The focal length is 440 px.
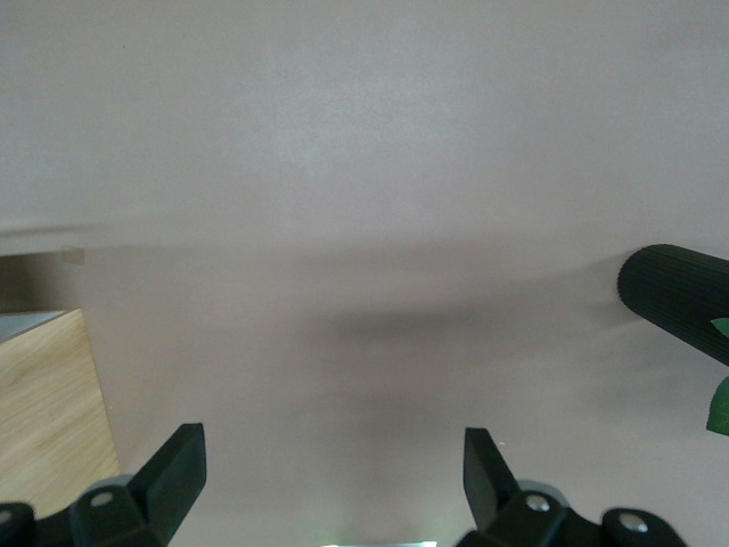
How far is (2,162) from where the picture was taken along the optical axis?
534 mm

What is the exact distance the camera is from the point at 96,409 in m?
0.596

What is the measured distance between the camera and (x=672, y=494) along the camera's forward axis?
24.50 inches

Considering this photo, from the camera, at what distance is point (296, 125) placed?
20.29 inches

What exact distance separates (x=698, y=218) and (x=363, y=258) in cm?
41.0

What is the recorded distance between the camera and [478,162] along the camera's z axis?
0.520 meters

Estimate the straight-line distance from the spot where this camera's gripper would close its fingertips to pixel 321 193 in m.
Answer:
0.405

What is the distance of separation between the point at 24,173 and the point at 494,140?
22.52 inches

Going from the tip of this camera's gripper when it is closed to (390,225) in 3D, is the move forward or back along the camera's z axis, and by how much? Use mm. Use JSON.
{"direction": "forward", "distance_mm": 377}

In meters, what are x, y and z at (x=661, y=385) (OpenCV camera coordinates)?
(0.392, 0.147, 0.583)

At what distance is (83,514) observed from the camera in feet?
0.328

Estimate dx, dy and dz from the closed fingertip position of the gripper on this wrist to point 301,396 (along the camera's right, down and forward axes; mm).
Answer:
(-79, 104, 435)

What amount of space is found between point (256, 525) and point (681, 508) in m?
0.619

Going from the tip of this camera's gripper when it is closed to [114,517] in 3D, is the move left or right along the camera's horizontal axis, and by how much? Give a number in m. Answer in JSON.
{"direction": "left", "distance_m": 0.046}

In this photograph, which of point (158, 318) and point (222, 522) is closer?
point (158, 318)

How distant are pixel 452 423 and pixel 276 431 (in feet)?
0.804

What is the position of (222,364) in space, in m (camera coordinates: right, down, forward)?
(-0.194, 0.119, 0.590)

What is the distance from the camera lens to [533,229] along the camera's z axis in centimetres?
53.8

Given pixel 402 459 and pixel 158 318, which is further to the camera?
pixel 402 459

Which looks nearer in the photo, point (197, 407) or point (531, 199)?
point (531, 199)

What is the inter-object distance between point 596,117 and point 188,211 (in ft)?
1.633

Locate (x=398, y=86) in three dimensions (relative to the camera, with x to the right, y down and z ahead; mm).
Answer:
(35, -216, 503)

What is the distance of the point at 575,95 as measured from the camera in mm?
500

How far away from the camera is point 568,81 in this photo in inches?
19.57

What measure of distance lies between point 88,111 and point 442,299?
19.05 inches
